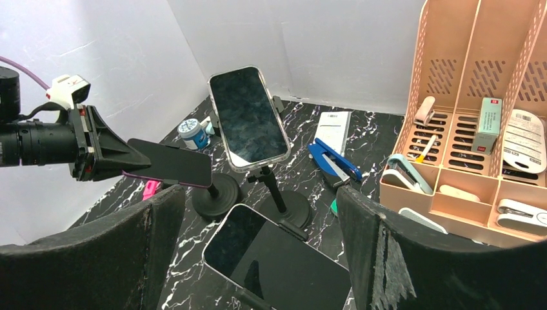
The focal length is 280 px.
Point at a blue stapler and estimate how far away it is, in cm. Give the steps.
Pixel: (333, 164)
Opposite edges: (323, 174), (341, 155)
Apparent span = √((341 - 323)² + (174 - 155)²) = 26 px
Physical span ≈ 5.7 cm
Depth = focal length · physical span / apparent span = 280 · 5.7 / 26 = 61.4 cm
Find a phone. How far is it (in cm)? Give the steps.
Pixel: (255, 140)
Opposite edges: (219, 126), (275, 110)
Apparent span = √((275 - 219)² + (126 - 110)²) = 58 px
Physical span ≈ 7.3 cm
Depth = focal length · physical span / apparent span = 280 · 7.3 / 58 = 35.2 cm
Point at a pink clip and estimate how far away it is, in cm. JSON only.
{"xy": [149, 187], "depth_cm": 74.3}
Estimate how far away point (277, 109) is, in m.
0.353
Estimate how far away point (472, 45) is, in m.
0.532
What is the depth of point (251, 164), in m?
0.323
